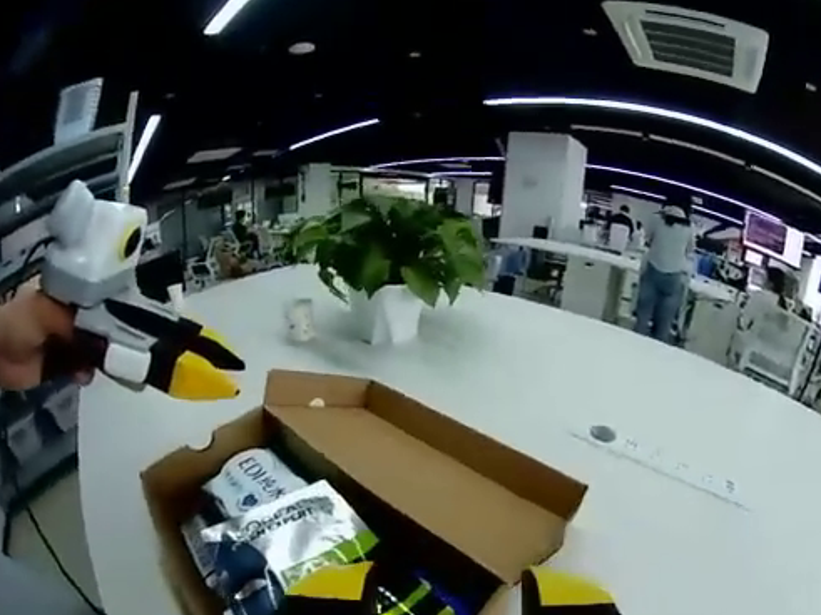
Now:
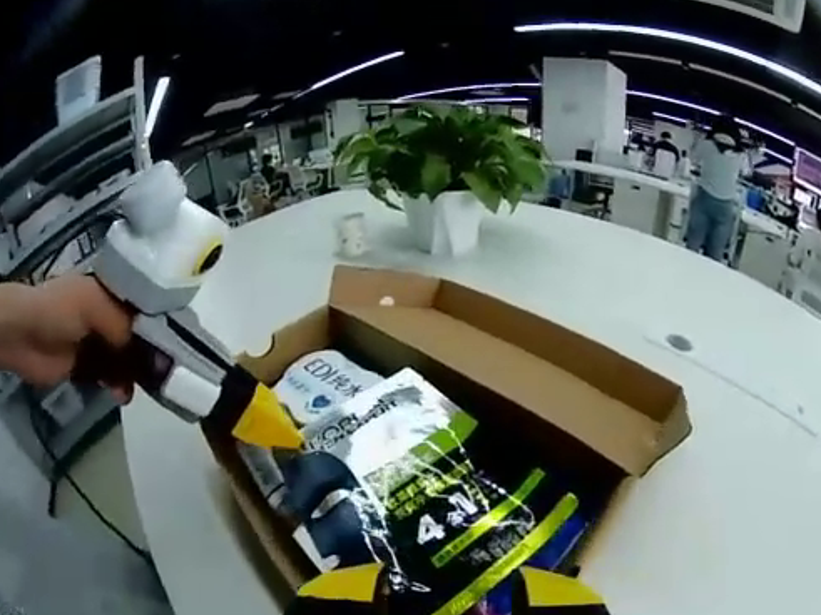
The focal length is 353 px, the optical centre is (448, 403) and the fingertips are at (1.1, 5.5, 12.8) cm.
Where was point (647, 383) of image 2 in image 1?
[555, 484]
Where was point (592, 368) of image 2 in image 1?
[504, 471]
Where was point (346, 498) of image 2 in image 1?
[265, 587]
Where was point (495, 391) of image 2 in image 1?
[396, 509]
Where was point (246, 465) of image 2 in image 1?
[188, 547]
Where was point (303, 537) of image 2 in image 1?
out of view
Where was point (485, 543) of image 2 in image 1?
out of view
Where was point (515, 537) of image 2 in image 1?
out of view
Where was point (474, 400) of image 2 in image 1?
[377, 514]
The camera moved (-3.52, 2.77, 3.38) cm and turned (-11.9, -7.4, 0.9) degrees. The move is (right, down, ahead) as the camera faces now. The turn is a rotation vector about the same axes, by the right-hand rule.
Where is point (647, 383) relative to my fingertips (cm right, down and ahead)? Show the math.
Same point in image 1: (555, 484)
Lens distortion: too large to triangulate
Estimated depth ≈ 28.1 cm
Right of the camera ≈ 18.0 cm
Down from the camera ≈ -1.9 cm
Offset = (right, down, depth) - fingertips = (18.0, -1.9, 28.1) - (1.1, 5.5, 12.8) = (16.9, -7.4, 15.3) cm
Between the fingers? no
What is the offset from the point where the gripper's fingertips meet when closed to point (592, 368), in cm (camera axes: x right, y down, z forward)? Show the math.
Same point in image 1: (504, 471)
Lens distortion: too large to triangulate
Estimated depth ≈ 31.3 cm
Right of the camera ≈ 13.7 cm
Down from the camera ≈ -3.4 cm
Offset = (right, down, depth) - fingertips = (13.7, -3.4, 31.3) - (1.1, 5.5, 12.8) = (12.6, -8.9, 18.5) cm
Between the fingers? no
